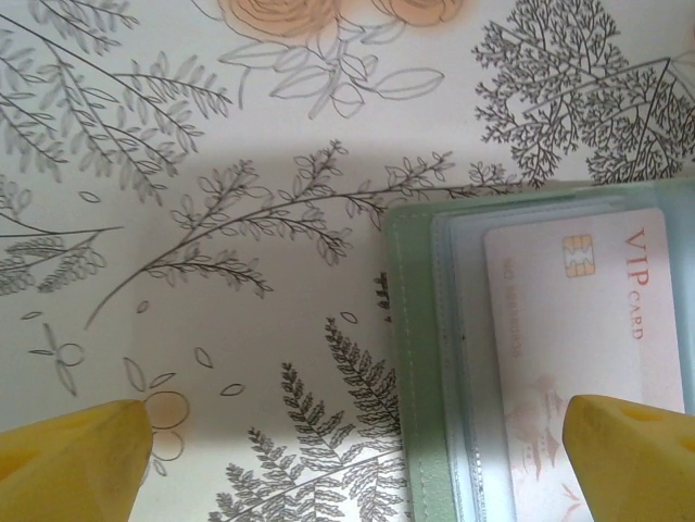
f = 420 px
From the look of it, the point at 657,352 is 4.8 in from the camera.
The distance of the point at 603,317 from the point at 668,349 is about 0.9 in.
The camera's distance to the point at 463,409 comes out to 4.6 in.
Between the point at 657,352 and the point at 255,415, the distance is 4.6 in.
